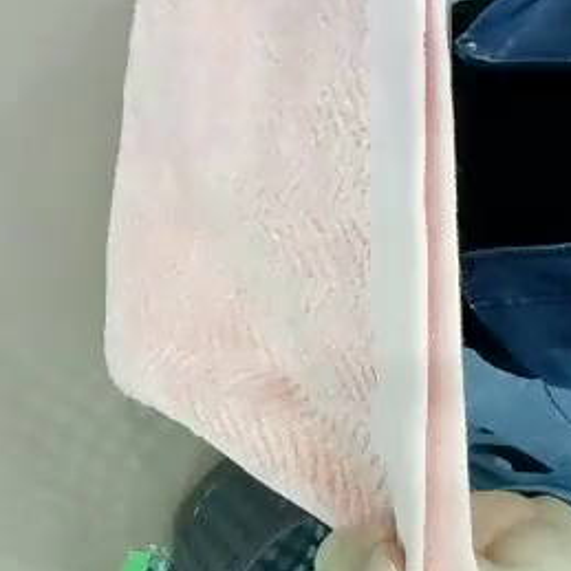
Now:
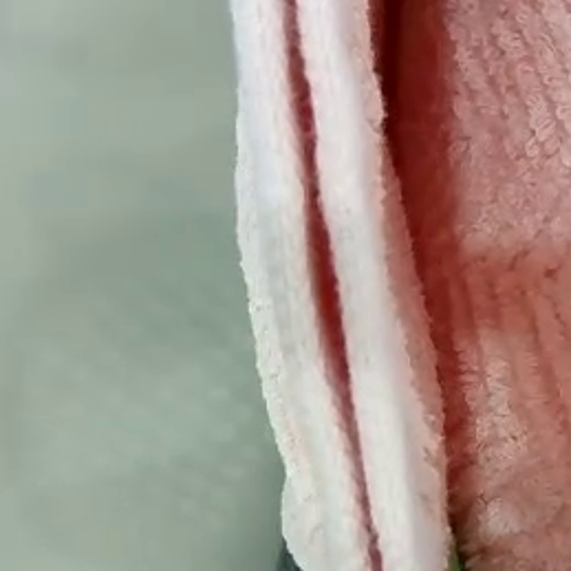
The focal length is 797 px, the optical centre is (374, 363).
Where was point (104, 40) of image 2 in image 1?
[34, 93]
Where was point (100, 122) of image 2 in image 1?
[29, 161]
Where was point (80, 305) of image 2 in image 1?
[7, 317]
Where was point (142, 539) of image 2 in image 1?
[56, 526]
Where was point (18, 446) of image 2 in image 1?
out of view
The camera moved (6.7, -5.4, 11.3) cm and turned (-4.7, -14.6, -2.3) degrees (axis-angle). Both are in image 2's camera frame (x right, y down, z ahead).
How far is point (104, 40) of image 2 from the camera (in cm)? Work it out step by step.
In image 1: (34, 93)
Lens distortion: too large to triangulate
Depth by eye ≈ 46.5 cm
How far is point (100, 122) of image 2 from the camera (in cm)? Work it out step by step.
In image 1: (29, 161)
Lens distortion: too large to triangulate
Depth by eye ≈ 47.7 cm
